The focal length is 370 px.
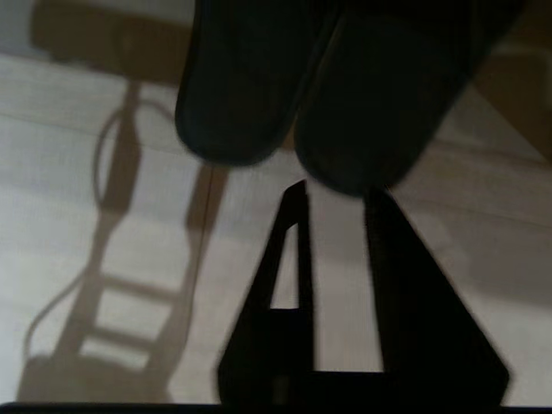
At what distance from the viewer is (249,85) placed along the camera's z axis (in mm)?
247

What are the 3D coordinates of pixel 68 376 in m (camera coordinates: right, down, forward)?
(-0.219, 0.181, 0.411)

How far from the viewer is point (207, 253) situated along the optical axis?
36.2cm

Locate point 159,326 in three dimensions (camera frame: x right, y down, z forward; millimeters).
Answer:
(-116, 120, 384)

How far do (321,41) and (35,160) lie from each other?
0.303m

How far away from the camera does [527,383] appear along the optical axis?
32.6 cm

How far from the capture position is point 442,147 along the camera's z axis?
0.304 meters

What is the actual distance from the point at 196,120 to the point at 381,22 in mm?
134

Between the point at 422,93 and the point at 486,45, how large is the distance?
4.8 cm

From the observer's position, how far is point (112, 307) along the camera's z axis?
389 millimetres

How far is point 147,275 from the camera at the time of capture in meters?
0.377

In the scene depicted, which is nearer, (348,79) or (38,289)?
(348,79)

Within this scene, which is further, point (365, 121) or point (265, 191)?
point (265, 191)

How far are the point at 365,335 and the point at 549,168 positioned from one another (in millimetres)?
220

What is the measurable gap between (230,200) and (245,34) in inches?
5.95

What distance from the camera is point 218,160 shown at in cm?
25.8

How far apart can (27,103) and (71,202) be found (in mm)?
99

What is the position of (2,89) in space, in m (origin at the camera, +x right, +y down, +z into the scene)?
(-0.256, -0.110, 0.370)

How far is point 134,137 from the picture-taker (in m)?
0.355

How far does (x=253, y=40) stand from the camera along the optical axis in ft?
0.795
